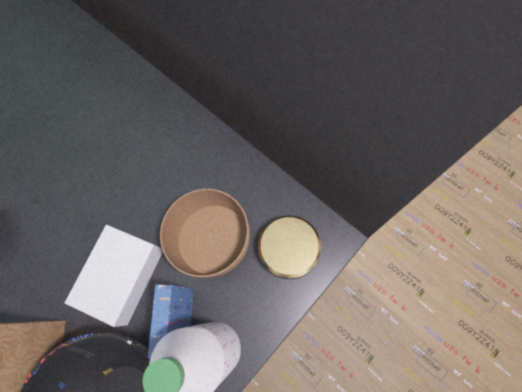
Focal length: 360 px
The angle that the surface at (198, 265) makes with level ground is 0 degrees.
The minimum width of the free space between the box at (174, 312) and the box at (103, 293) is 4.7cm.
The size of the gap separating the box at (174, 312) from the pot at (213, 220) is 1.7cm.
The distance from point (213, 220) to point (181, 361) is 24.7cm.
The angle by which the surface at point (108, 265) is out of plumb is 90 degrees.
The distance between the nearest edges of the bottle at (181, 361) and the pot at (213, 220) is 5.6cm.
